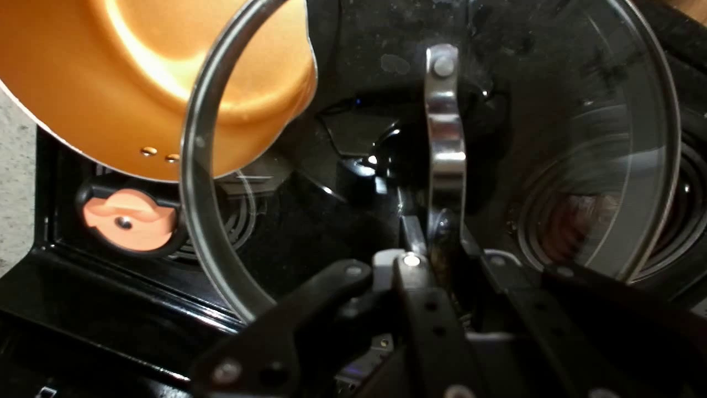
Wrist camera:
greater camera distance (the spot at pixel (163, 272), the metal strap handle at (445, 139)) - the spot at pixel (163, 272)
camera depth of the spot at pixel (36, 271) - 52.9 centimetres
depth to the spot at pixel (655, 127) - 19.1 centimetres
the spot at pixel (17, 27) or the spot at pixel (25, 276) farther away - the spot at pixel (25, 276)
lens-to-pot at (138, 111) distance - 37.0 centimetres
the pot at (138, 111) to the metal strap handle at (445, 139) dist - 32.5 centimetres
